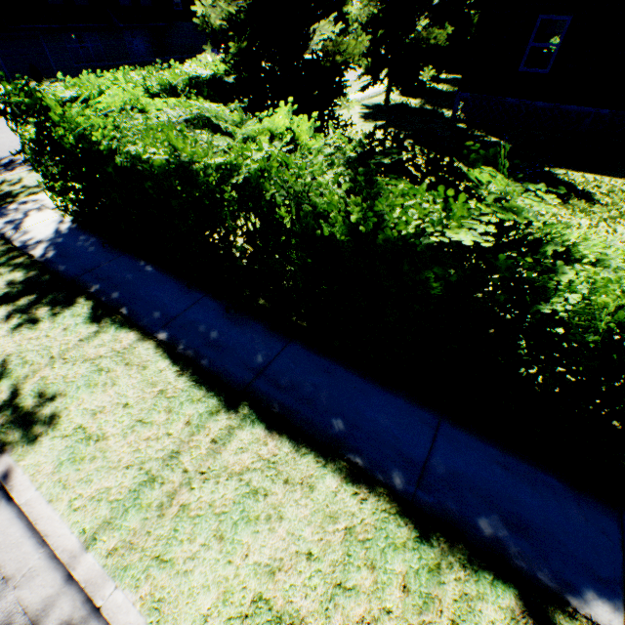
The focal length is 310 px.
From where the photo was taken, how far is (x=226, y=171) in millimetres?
3756

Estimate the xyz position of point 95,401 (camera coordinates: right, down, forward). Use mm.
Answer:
(-2662, 1095, 3828)

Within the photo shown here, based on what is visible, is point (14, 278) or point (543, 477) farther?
point (14, 278)

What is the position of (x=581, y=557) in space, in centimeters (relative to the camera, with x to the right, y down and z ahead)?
(242, 220, 282)

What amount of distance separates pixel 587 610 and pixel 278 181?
4.84m

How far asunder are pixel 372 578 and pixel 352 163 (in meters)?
3.95

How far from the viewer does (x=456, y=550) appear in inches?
111

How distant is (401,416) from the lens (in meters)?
3.76

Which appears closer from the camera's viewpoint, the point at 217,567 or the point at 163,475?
the point at 217,567

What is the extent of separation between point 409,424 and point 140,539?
2945 millimetres

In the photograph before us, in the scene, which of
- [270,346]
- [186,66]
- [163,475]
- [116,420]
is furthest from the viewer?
[186,66]

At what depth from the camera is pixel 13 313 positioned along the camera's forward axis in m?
4.88

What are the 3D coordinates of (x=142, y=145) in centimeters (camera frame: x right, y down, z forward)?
(-222, -216, 406)

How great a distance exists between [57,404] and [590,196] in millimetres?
12436

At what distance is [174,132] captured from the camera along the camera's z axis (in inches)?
171

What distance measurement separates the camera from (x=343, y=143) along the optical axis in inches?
152

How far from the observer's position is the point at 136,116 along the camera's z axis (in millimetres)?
4570

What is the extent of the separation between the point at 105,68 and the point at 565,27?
28920 mm

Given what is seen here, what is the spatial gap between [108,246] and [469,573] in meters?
7.22

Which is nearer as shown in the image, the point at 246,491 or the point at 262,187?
the point at 246,491

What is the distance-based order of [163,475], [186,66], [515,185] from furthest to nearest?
[186,66] > [163,475] > [515,185]

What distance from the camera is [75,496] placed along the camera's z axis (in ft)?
10.1

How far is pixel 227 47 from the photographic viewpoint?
827cm
